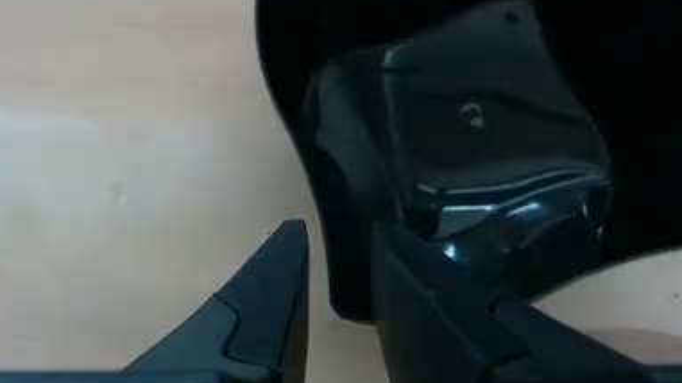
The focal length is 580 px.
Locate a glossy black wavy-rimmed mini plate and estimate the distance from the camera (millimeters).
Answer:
(521,165), 138 millimeters

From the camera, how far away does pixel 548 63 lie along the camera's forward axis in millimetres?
142

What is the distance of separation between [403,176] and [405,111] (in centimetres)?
1.6

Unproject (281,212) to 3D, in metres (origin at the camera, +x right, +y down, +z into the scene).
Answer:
(-0.016, 0.005, 0.152)

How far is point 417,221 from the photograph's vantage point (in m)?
0.135

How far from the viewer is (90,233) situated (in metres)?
0.155

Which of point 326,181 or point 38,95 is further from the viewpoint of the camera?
point 38,95

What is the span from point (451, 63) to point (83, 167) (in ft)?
0.337

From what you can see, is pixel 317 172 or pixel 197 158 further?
pixel 197 158

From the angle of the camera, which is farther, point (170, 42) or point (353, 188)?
point (170, 42)

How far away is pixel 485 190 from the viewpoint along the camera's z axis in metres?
0.137

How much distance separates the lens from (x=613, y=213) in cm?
13.4

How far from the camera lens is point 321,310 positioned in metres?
0.149

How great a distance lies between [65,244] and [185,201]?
0.035 meters

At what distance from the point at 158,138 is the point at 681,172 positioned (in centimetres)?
12.5

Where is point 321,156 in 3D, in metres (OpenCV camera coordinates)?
(-0.005, -0.008, 0.131)

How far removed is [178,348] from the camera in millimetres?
63

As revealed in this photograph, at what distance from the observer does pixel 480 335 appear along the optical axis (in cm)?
7.0
